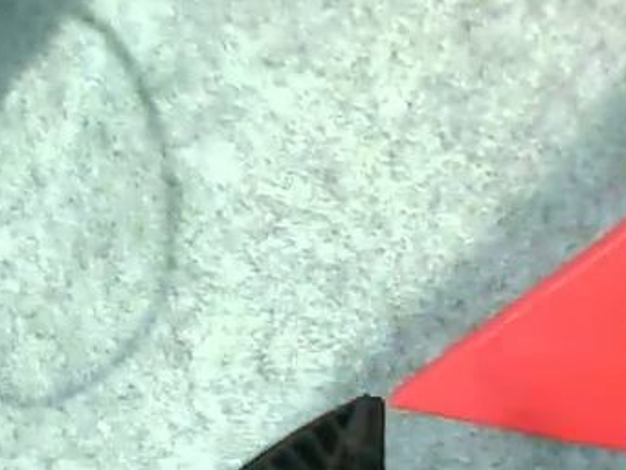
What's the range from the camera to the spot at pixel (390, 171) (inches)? 6.6 inches.
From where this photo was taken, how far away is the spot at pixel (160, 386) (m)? 0.201 meters.
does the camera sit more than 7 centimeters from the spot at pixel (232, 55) Yep.
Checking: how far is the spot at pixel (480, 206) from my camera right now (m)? 0.161 meters.
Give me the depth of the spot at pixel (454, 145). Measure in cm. 16.1 centimeters.
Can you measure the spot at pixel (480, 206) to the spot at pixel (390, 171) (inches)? 0.8 inches.
